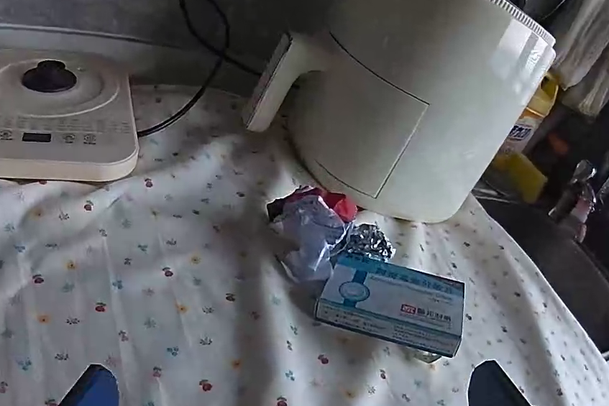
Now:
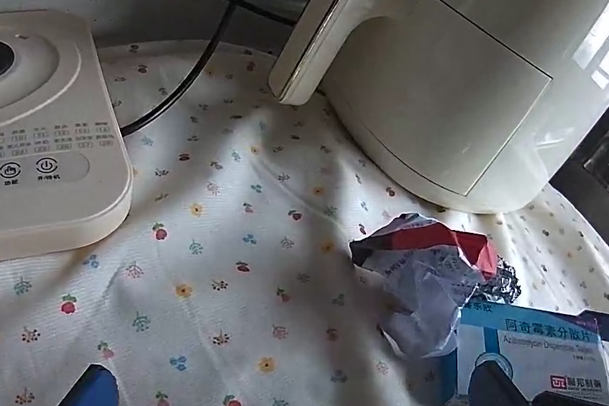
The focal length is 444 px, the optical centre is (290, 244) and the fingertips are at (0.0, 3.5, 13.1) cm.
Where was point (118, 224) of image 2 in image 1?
[125, 174]
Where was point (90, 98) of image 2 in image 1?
[121, 109]
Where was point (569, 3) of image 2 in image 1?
[443, 53]
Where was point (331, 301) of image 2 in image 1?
[247, 237]
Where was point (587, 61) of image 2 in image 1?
[469, 96]
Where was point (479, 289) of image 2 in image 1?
[351, 240]
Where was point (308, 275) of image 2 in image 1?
[237, 223]
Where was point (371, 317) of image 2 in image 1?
[272, 250]
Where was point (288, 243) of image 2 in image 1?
[230, 207]
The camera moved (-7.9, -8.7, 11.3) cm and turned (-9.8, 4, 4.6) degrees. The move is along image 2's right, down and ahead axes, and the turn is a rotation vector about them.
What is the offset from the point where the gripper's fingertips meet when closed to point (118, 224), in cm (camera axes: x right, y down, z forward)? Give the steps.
In image 1: (125, 174)
Lens distortion: small
Without the rotation = (125, 174) rotated by (9.8, -4, -4.6) degrees = (72, 106)
Shift in y = 106 − 224 = -118 px
Pixels from centre = 106 − 244 = -138 px
Depth = (focal length × move down − pixels from centre × move ahead) / shift = (444 × (-8.7) − (-138) × 11.3) / (-118) = (-3862.8 − (-1559.4)) / (-118) = -2303.4 / (-118) = 19.5 cm
Right of the camera ≈ -8.0 cm
Down from the camera ≈ -0.9 cm
Offset = (right, down, depth) − fingertips = (-8.0, -0.9, 19.5) − (0.0, 3.5, 13.1) = (-8.0, -4.4, 6.4) cm
If I closed now, would that point be between the fingertips? no
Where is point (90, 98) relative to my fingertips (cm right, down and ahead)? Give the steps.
In image 1: (121, 109)
Lens distortion: noticeable, but triangulation still works here
Without the rotation = (121, 109) rotated by (9.8, -4, -4.6) degrees = (56, 32)
Shift in y = 32 − 98 = -66 px
Pixels from centre = 32 − 244 = -212 px
Depth = (focal length × move down − pixels from centre × move ahead) / shift = (444 × (-8.7) − (-212) × 11.3) / (-66) = (-3862.8 − (-2395.6)) / (-66) = -1467.2 / (-66) = 22.2 cm
Right of the camera ≈ -11.3 cm
Down from the camera ≈ -8.1 cm
Offset = (right, down, depth) − fingertips = (-11.3, -8.1, 22.2) − (0.0, 3.5, 13.1) = (-11.3, -11.6, 9.1) cm
If I closed now, would that point be between the fingertips? no
